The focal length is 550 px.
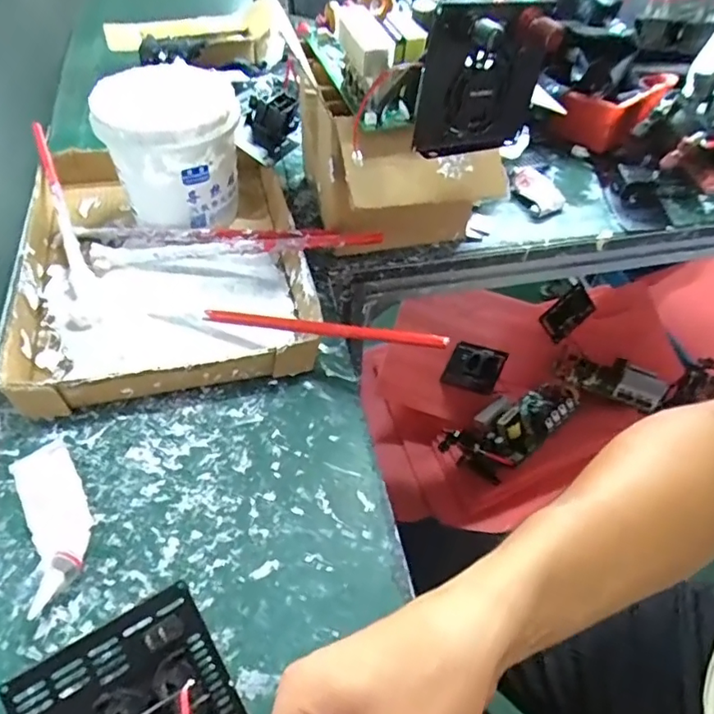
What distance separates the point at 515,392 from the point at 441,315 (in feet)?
0.647

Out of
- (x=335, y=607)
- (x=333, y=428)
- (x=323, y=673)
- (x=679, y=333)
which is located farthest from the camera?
(x=679, y=333)

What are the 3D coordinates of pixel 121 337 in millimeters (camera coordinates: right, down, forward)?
(-198, -16, 461)

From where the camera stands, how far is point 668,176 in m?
0.606

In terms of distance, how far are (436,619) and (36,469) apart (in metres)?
0.299

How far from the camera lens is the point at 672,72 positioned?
629 mm

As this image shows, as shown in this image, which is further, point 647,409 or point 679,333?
point 679,333

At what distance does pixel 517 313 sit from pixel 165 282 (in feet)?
2.301

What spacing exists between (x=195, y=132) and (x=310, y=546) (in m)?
0.356

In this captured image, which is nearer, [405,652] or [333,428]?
[405,652]

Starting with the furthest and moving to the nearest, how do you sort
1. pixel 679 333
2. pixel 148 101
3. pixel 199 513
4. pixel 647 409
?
pixel 679 333, pixel 647 409, pixel 148 101, pixel 199 513

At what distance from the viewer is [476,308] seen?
102.6cm

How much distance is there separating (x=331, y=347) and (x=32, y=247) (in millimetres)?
290

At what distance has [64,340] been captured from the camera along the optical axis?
18.14 inches

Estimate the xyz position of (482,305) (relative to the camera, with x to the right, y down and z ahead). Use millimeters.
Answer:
(234, -96, 1028)

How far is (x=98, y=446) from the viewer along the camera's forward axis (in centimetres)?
40.3

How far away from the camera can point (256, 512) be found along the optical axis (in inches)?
14.78

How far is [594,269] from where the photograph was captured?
2.012 ft

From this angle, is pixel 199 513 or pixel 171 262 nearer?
pixel 199 513

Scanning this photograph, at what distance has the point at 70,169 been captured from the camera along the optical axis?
59.4cm

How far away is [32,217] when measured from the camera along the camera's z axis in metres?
0.523

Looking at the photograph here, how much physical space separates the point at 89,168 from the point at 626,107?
0.590 m

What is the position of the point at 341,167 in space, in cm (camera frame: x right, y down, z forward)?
(-1.2, -15.6, 45.3)
